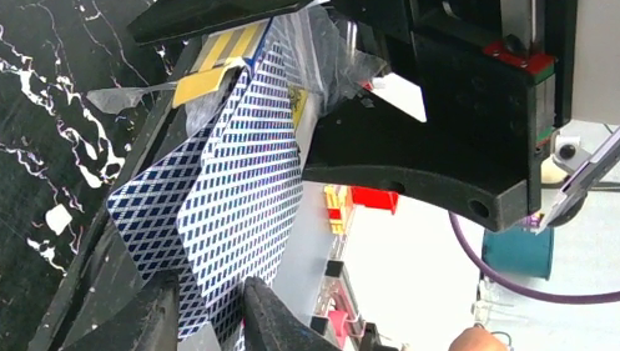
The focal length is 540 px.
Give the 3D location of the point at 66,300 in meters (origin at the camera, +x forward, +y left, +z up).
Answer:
(0.349, 0.169, -0.087)

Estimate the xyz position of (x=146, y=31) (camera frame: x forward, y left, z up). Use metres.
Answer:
(0.186, 0.057, 0.050)

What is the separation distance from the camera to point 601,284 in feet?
9.228

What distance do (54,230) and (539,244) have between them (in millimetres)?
2662

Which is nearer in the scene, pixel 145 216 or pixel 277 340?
pixel 277 340

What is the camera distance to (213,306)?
0.137 m

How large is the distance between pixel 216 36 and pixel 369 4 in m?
0.060

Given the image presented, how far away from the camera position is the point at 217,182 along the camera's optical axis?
139 mm

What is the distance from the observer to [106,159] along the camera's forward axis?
0.384 m

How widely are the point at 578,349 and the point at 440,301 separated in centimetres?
112.4

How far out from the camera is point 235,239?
14.8cm

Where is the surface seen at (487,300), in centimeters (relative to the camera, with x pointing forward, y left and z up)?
(283.7, -87.0, -62.9)

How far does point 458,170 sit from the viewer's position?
0.648 ft

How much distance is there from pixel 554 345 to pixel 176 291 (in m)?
2.907

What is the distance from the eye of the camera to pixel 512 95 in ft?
0.570

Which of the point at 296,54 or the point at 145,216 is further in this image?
the point at 296,54

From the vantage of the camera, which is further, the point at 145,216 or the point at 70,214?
the point at 70,214

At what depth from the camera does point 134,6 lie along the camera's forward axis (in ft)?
1.332

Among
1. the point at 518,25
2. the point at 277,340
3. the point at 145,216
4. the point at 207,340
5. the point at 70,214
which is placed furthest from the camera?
the point at 207,340

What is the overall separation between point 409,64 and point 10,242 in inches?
9.65

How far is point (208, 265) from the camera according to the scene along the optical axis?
5.26 inches

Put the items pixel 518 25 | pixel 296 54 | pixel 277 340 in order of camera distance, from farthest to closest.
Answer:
1. pixel 296 54
2. pixel 518 25
3. pixel 277 340

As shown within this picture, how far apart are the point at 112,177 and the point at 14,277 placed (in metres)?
0.112
